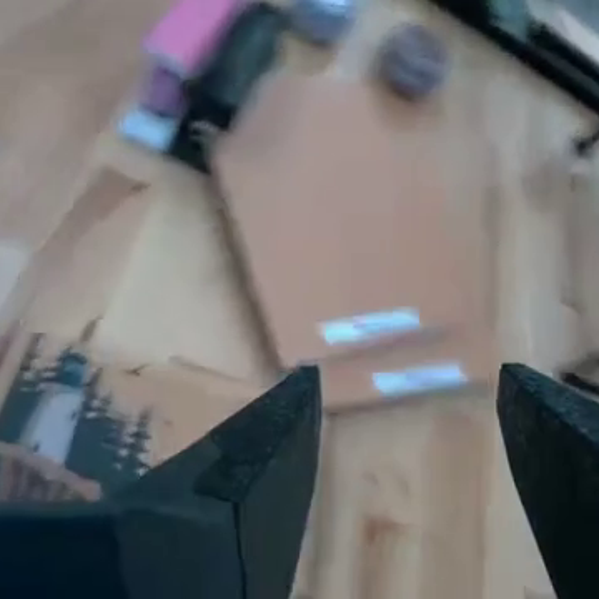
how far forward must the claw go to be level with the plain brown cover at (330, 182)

about 323 millimeters

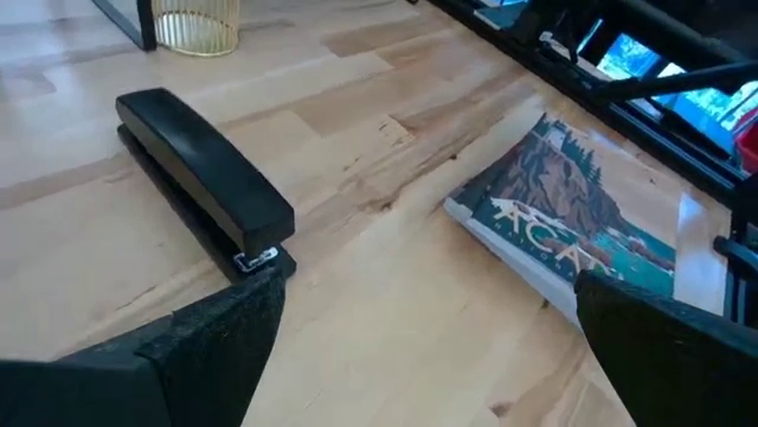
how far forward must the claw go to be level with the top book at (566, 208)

about 202 millimeters

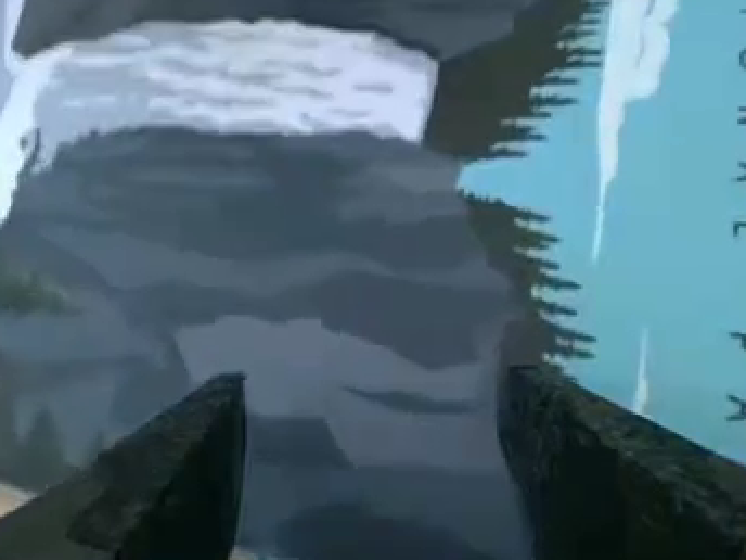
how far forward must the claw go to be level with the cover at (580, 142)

about 24 millimeters

